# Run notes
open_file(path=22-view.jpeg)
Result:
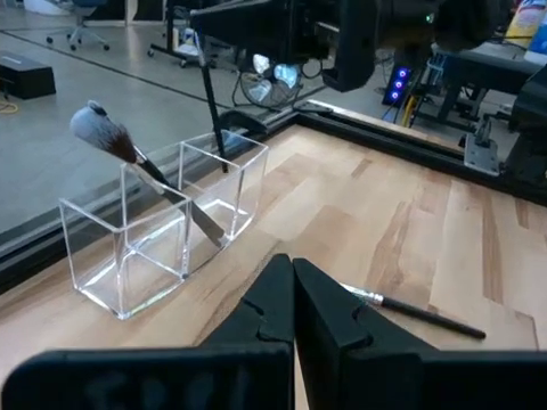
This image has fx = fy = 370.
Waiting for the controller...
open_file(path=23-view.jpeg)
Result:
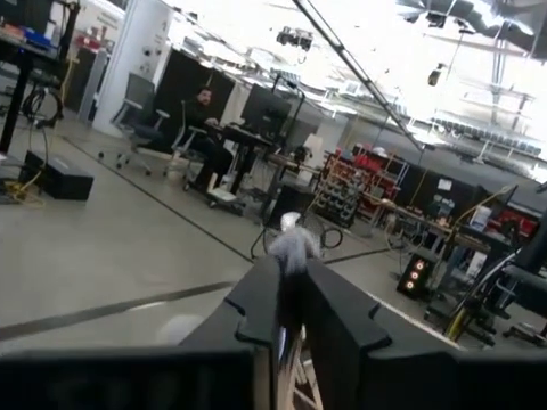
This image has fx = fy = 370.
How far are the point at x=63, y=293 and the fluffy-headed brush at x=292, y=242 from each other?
Close to 190 cm.

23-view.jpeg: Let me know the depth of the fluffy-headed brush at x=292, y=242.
11 cm or so.

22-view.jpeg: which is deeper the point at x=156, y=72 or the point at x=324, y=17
The point at x=156, y=72 is the more distant one.

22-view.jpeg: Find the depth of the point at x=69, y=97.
The point at x=69, y=97 sits about 273 cm away.

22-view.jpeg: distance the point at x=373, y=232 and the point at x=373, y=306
It's about 11 cm.

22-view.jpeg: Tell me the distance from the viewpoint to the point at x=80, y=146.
Around 217 cm.

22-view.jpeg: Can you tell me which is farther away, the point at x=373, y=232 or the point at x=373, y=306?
The point at x=373, y=232.

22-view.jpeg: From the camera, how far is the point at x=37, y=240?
About 28 cm from the camera.

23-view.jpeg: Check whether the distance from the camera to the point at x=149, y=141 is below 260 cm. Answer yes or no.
no

